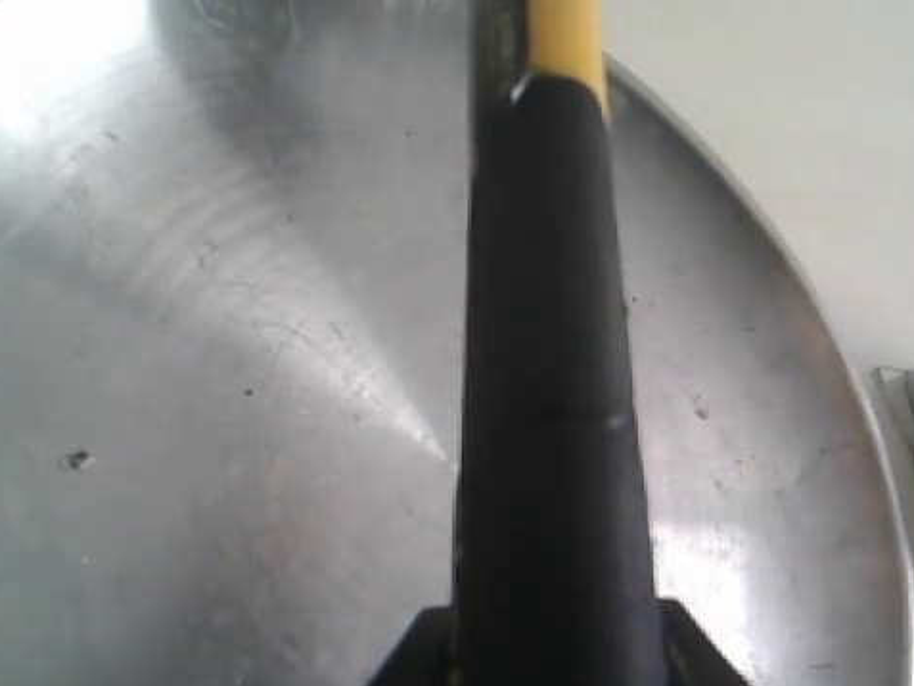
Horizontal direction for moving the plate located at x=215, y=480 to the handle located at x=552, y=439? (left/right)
Right
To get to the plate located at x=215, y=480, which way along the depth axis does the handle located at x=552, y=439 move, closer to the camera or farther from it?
Farther
